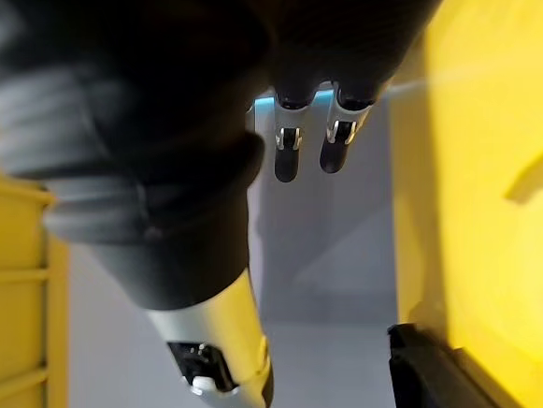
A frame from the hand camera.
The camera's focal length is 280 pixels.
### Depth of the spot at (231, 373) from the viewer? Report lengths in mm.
The spot at (231, 373) sits about 119 millimetres away.

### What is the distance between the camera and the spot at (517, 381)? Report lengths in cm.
Around 13.3 centimetres.

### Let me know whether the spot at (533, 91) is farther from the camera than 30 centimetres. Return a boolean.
False

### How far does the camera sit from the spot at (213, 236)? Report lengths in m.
I'd say 0.064 metres.

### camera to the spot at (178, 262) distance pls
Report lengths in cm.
Around 7.1 centimetres.

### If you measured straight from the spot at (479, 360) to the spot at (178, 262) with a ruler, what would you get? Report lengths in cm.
roughly 20.4 centimetres

